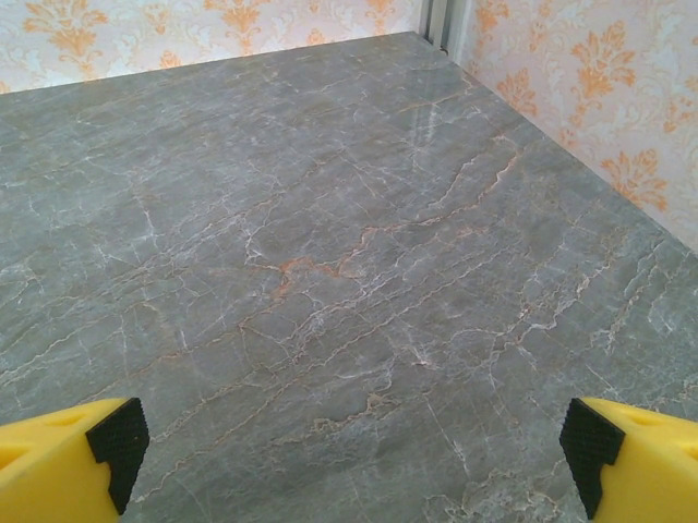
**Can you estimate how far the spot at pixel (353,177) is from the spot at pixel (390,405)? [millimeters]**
148mm

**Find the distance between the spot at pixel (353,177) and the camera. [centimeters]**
26.9cm

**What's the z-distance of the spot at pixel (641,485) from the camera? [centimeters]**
7.0cm

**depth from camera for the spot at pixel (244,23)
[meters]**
0.391m

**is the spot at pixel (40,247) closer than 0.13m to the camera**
no

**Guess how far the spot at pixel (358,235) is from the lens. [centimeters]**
23.4cm

